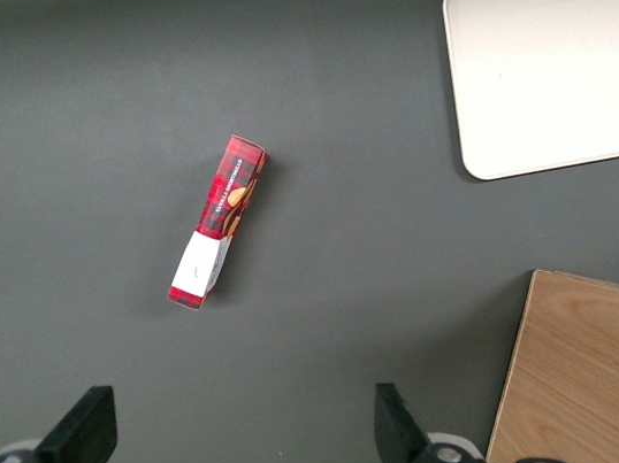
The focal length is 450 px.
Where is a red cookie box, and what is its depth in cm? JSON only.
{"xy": [216, 222], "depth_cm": 52.3}
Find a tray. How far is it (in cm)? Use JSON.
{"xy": [548, 67], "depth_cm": 59.7}
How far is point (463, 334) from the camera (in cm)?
64.1
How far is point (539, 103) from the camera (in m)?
0.602
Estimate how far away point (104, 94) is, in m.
0.604
